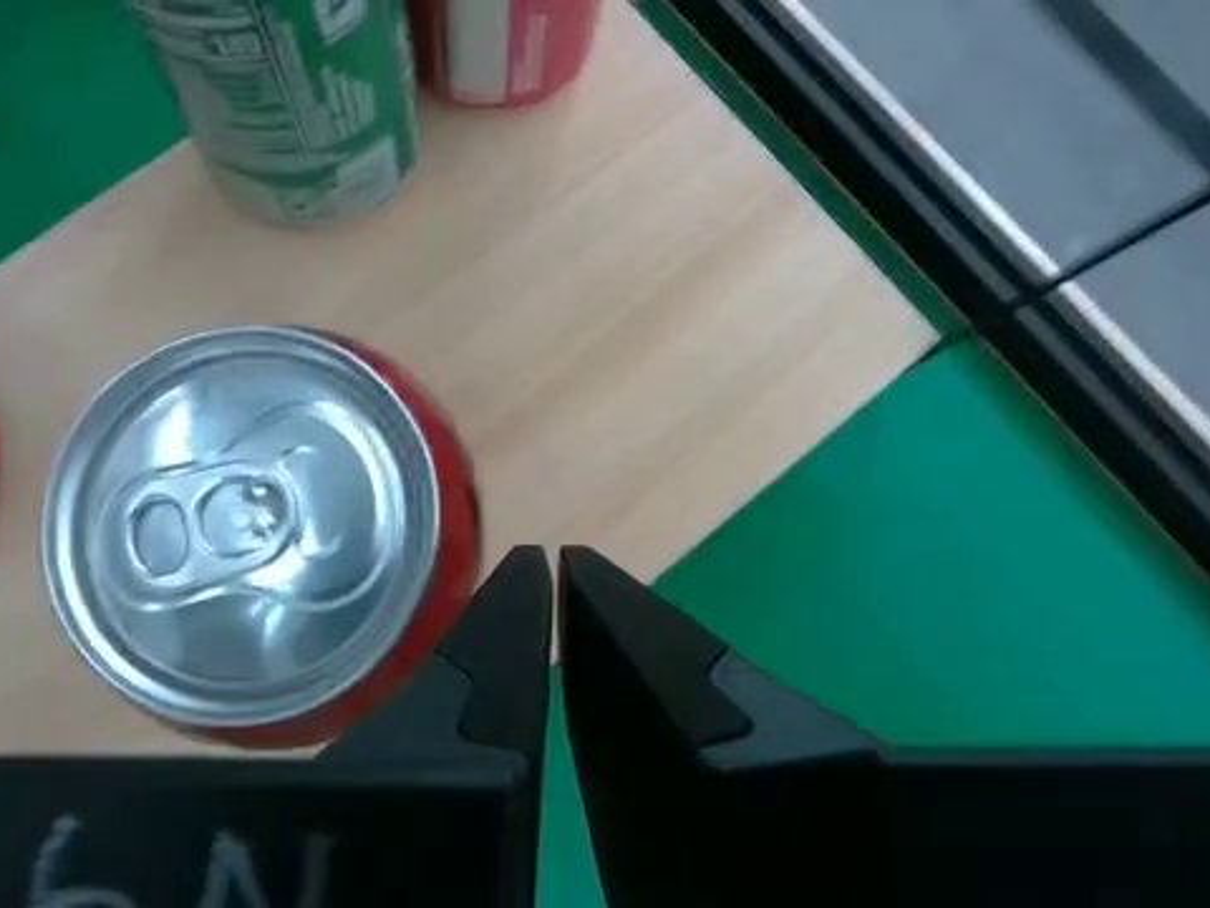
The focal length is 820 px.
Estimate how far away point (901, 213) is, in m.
0.291
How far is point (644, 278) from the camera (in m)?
0.248
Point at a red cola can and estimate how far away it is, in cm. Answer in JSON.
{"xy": [260, 533], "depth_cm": 11.7}
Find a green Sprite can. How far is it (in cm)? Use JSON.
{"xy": [288, 71], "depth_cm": 17.4}
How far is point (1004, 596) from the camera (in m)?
0.277
